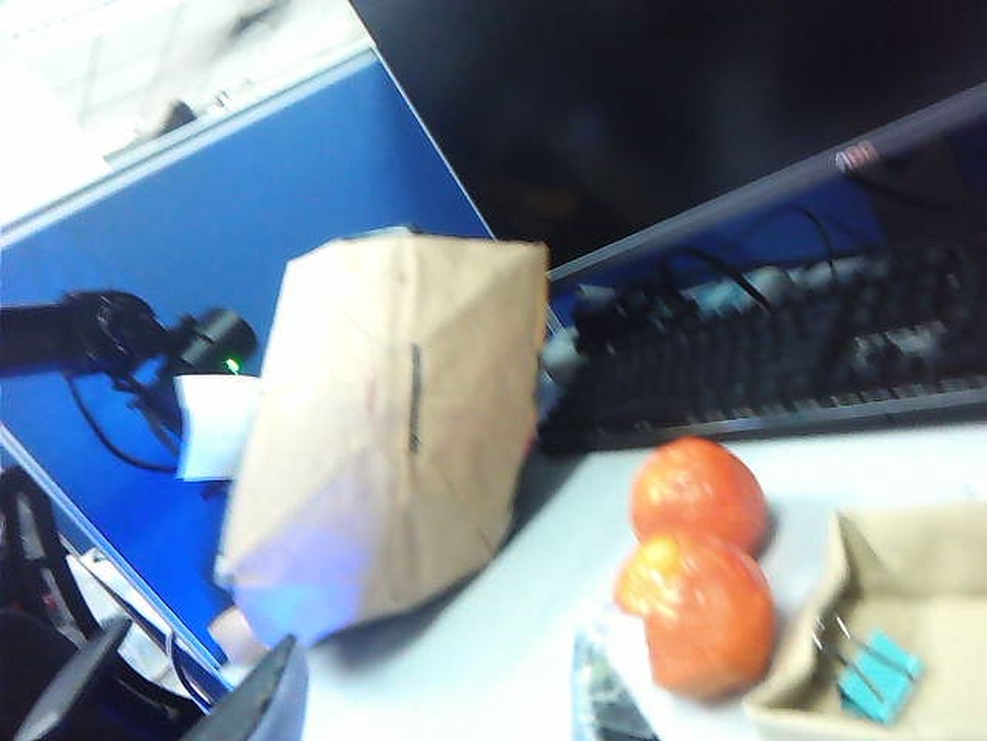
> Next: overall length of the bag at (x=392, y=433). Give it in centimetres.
Roughly 29.4 centimetres.
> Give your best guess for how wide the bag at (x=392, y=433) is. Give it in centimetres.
Roughly 20.8 centimetres.
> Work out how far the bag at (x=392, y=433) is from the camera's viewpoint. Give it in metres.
Roughly 0.489 metres.
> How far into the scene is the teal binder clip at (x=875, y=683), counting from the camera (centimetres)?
Roughly 28.3 centimetres.
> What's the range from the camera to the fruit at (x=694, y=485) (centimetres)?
Roughly 38.5 centimetres.
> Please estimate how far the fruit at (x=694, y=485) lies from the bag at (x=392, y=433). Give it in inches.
Roughly 8.3 inches.
